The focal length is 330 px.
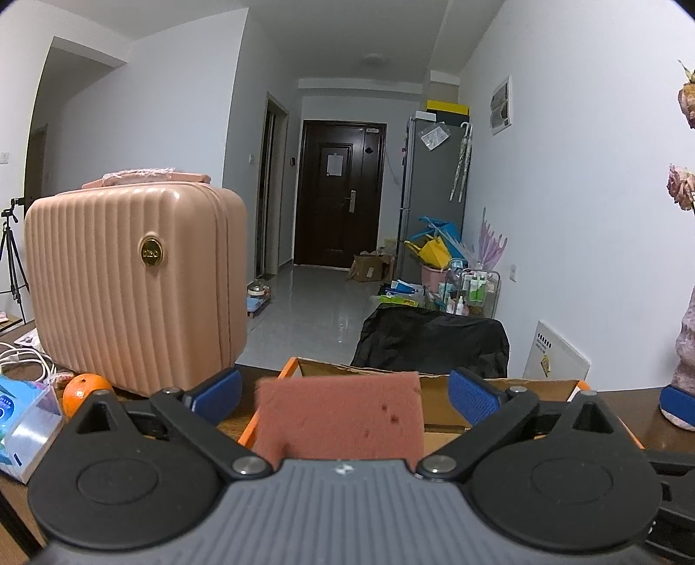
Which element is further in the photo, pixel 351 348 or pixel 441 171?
pixel 441 171

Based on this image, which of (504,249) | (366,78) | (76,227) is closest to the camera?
(76,227)

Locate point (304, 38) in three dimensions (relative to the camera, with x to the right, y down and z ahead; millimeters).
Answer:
(-428, -2629, 2625)

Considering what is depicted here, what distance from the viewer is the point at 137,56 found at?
2056 millimetres

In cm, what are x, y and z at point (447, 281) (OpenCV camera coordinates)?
(67.2, -6.4, 208.8)

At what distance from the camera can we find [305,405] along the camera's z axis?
13.0cm

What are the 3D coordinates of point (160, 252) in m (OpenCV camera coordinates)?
(-0.163, -0.034, 0.251)

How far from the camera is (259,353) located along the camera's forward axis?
6.834 feet

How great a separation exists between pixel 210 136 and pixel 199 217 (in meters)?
2.502

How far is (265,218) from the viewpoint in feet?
11.655

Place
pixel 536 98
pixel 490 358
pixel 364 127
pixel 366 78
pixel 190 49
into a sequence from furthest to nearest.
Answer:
pixel 364 127, pixel 366 78, pixel 190 49, pixel 536 98, pixel 490 358

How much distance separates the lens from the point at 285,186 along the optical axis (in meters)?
3.997

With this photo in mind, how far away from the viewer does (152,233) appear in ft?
0.813

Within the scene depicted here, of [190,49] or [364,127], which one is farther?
[364,127]

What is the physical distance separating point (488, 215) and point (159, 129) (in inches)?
108.70

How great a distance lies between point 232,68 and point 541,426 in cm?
290.8

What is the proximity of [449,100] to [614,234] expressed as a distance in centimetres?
293.7

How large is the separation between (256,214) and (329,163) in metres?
1.641

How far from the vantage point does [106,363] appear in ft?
0.954

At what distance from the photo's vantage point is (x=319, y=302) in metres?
3.167

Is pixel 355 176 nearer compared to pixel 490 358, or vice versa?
pixel 490 358

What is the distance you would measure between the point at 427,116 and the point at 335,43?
1382mm

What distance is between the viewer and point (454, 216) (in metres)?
2.708
